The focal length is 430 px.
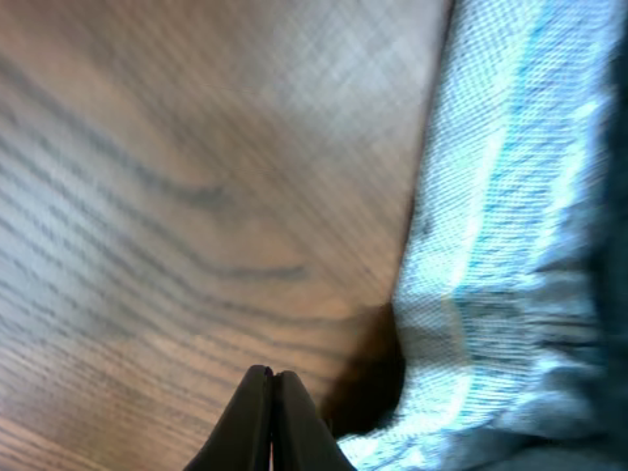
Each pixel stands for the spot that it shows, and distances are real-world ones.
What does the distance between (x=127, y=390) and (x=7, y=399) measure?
42 millimetres

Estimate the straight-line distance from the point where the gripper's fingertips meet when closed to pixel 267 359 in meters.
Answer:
0.061

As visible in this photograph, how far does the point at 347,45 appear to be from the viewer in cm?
11.1

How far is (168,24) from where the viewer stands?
0.100m

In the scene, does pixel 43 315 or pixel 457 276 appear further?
pixel 457 276

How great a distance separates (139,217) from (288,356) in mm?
74

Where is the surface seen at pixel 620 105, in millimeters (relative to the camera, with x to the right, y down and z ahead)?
(91, -39, 135)

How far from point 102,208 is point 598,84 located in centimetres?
14.8

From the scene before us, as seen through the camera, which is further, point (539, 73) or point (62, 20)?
point (539, 73)

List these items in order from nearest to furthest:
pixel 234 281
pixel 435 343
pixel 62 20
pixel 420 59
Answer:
pixel 62 20 → pixel 420 59 → pixel 234 281 → pixel 435 343

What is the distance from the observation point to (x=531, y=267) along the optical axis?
0.158 meters

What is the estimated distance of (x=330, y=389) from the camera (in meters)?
0.167

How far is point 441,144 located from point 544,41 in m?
0.037

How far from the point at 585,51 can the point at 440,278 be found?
0.078 meters

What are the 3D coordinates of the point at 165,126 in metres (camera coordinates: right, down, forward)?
(-0.040, -0.029, 0.110)

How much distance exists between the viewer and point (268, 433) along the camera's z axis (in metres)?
0.071

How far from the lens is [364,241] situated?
13.9cm

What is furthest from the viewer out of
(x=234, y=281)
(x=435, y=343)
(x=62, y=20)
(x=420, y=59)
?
(x=435, y=343)

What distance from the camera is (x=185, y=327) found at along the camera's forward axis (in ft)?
0.464

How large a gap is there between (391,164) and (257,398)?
8.0 cm

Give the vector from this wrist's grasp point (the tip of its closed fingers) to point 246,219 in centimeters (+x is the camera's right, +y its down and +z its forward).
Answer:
(-1.1, -3.9, 3.3)

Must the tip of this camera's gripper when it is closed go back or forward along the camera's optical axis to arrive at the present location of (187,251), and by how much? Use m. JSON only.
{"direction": "forward", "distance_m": 0.034}

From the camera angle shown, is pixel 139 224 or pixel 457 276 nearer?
pixel 139 224

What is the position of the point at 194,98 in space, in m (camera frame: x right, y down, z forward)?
(-0.031, -0.036, 0.109)

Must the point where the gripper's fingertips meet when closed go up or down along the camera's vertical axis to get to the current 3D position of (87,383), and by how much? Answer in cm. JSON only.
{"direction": "down", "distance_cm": 1.9}

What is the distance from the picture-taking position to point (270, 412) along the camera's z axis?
76 mm

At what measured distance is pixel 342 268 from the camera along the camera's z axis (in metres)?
0.142
